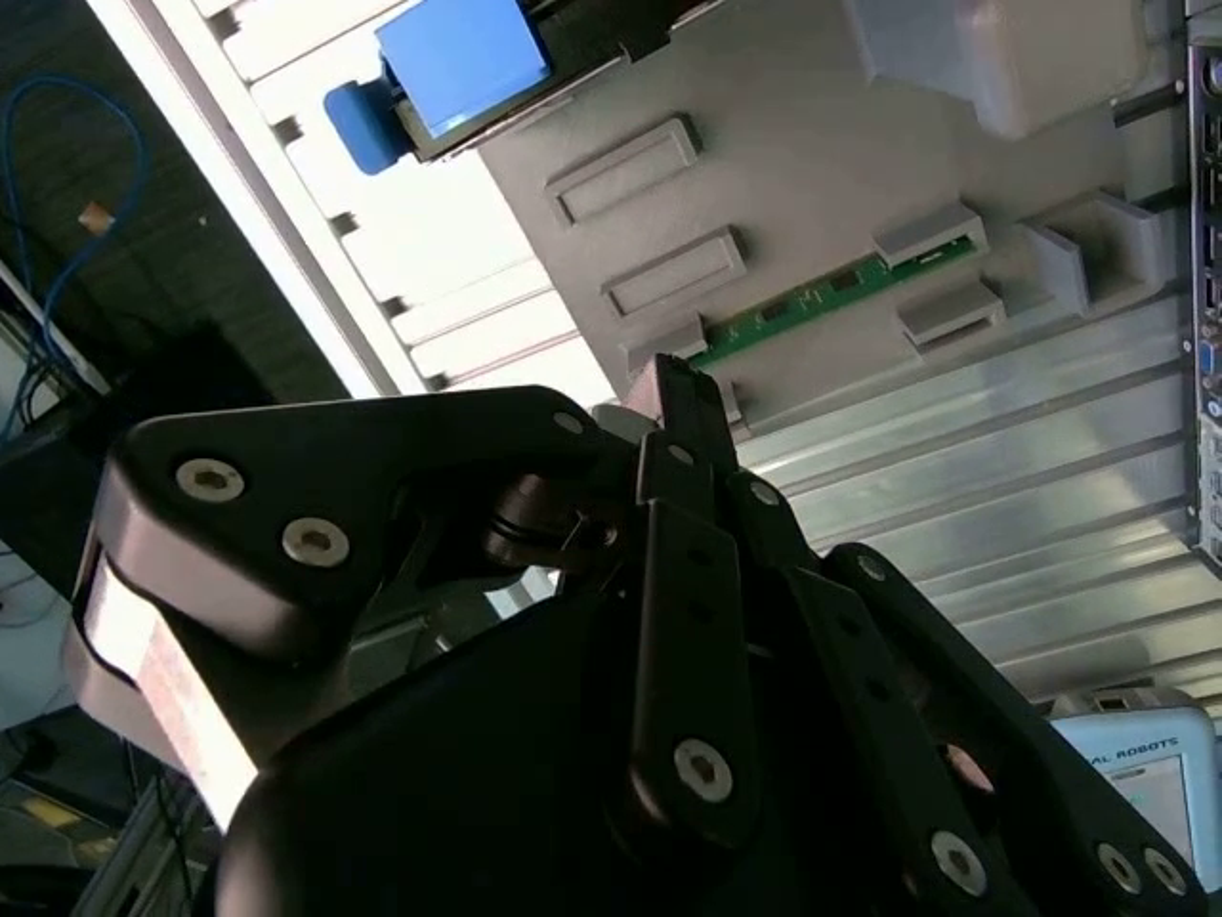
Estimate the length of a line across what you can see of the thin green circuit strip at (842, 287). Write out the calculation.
Physical size ~ 10.3 cm
Edge pixels: (708, 344), (964, 237)
Size in pixels = sqrt((964 - 708)**2 + (344 - 237)**2) = 277 px
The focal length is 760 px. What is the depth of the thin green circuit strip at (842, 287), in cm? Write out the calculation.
Depth = focal length * physical size / size in pixels = 760 * 10.3 / 277 = 28.3 cm
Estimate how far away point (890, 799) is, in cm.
6.9
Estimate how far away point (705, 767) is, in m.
0.067
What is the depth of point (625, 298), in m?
0.310
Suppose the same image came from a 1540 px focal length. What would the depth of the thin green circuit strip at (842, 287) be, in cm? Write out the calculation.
Depth = focal length * physical size / size in pixels = 1540 * 10.3 / 277 = 57.3 cm
